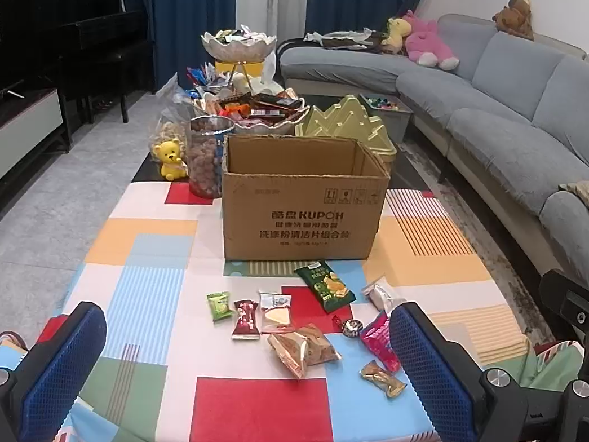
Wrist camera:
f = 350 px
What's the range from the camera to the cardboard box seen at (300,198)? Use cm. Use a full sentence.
The estimated depth of the cardboard box seen at (300,198) from the camera is 46.8 centimeters.

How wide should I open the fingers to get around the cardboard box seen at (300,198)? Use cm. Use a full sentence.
The true width of the cardboard box seen at (300,198) is 22.8 centimeters.

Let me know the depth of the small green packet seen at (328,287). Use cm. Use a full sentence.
From the viewpoint of this photo, the small green packet seen at (328,287) is 48.0 centimeters away.

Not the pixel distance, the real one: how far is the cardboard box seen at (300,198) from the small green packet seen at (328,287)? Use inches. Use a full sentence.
The 3D distance between the cardboard box seen at (300,198) and the small green packet seen at (328,287) comes to 5.3 inches.

